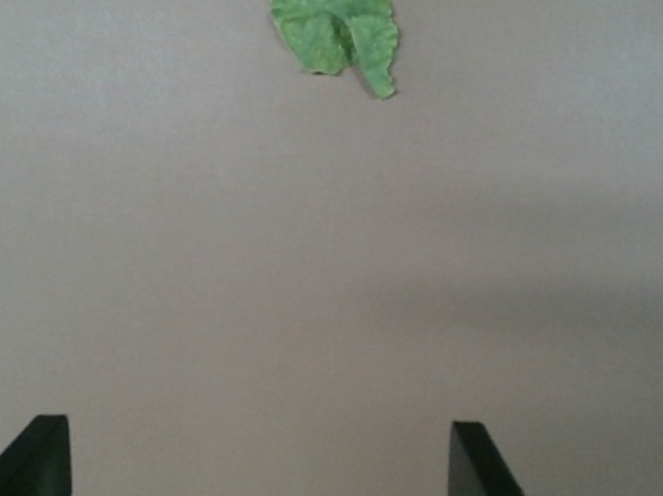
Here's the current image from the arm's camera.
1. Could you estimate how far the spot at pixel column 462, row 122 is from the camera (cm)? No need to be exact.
61 centimetres or so.
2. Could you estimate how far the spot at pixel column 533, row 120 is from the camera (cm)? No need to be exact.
61 centimetres or so.
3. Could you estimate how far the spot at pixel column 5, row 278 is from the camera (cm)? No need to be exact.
63 centimetres or so.
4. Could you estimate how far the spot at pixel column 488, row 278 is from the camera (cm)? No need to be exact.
64 centimetres or so.
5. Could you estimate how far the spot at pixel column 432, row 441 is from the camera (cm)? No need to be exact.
67 centimetres or so.
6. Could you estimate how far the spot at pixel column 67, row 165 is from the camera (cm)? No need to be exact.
61 centimetres or so.
